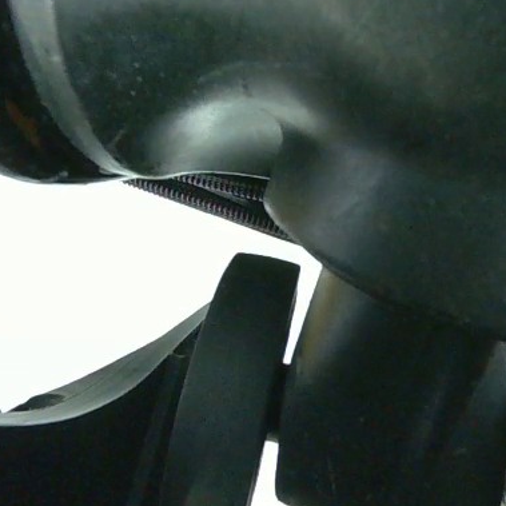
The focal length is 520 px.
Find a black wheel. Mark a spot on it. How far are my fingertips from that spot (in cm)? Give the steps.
Where the fingertips would meet: pixel (328, 301), depth: about 14.9 cm
Black wheel: pixel (223, 410), depth: about 8.1 cm
Forward = object depth - fingertip depth = 8.1 - 14.9 = -6.8 cm
Right of the fingertips: about -1.6 cm
Down from the fingertips: about 0.8 cm
Distance = sqrt(forward^2 + right^2 + down^2) = sqrt((-6.8)^2 + (-1.6)^2 + 0.8^2) = 7.0 cm
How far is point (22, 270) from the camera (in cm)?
32.2
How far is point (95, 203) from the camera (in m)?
0.306
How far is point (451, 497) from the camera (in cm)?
7.9
